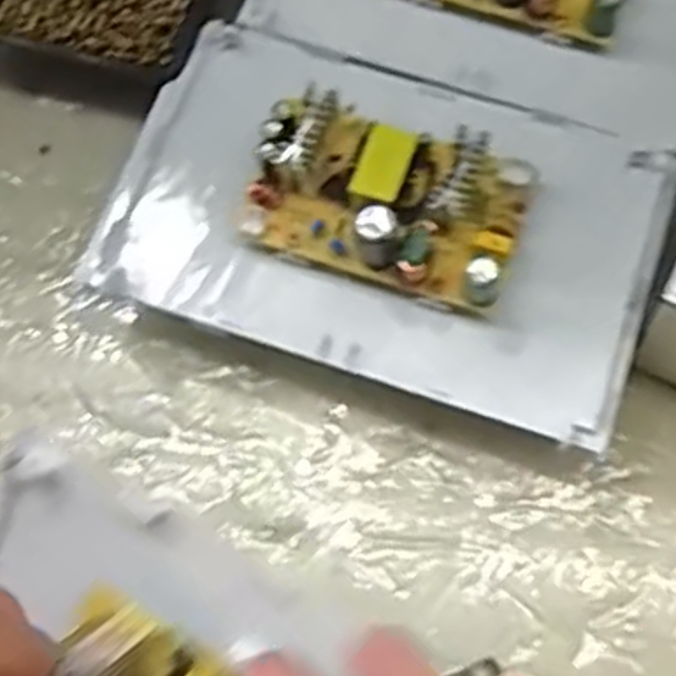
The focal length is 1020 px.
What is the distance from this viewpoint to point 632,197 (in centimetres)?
37.4

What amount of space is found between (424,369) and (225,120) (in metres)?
0.127

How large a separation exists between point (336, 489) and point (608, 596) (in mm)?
109

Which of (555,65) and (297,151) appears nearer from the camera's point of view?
(297,151)

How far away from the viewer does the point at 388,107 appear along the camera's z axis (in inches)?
15.59

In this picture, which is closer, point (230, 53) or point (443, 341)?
point (443, 341)

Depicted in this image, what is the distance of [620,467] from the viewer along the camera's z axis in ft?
1.277

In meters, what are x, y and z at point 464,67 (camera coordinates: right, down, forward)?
(0.051, -0.108, 0.396)

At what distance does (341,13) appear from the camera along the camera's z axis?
40.5 centimetres

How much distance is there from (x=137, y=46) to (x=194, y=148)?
57 mm

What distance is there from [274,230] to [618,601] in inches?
7.28

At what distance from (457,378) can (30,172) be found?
0.212 meters

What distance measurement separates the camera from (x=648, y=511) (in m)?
0.384

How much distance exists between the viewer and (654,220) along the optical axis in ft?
1.216

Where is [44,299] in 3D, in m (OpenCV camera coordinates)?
(-0.118, -0.017, 0.429)

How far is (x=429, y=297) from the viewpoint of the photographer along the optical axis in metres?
0.364

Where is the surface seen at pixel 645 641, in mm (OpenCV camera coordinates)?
(111, 108, 375)

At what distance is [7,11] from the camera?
1.412 ft

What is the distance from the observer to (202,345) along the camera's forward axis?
0.399m

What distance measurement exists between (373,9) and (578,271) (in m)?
0.137

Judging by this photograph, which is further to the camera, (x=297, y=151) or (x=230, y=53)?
(x=230, y=53)
